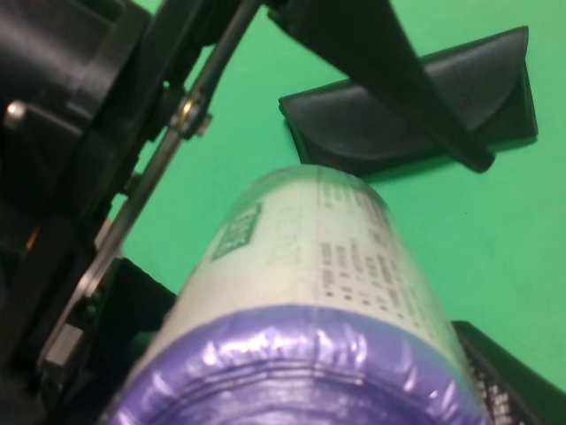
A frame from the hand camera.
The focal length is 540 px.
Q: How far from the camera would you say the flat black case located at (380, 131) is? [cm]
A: I'd say 36.2 centimetres.
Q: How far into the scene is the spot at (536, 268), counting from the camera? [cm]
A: That's 36.9 centimetres.
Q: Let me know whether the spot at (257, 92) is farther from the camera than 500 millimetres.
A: No.
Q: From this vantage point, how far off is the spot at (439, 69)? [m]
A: About 0.345 metres.
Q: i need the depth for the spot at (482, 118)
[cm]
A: Looks like 35.3 centimetres.
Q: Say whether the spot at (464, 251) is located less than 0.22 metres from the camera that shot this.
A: No.
